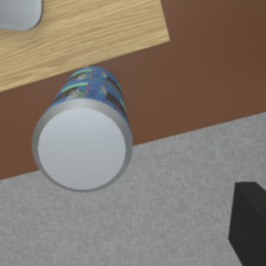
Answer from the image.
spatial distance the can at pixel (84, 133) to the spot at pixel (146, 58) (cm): 14.4
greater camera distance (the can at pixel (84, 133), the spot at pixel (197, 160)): spot at pixel (197, 160)
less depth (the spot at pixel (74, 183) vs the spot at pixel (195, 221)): spot at pixel (74, 183)
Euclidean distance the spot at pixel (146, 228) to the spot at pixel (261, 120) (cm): 58.0
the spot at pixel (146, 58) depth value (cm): 28.1
